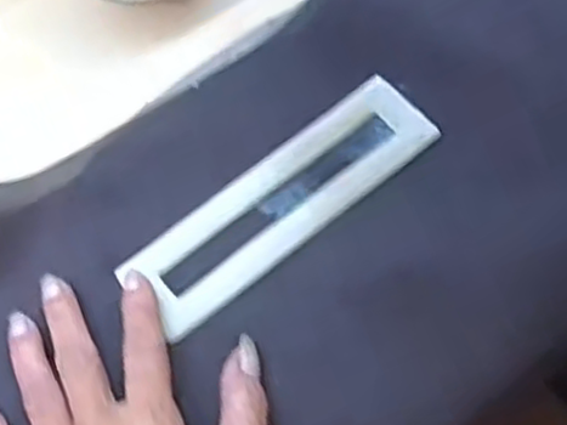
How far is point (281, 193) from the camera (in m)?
0.370
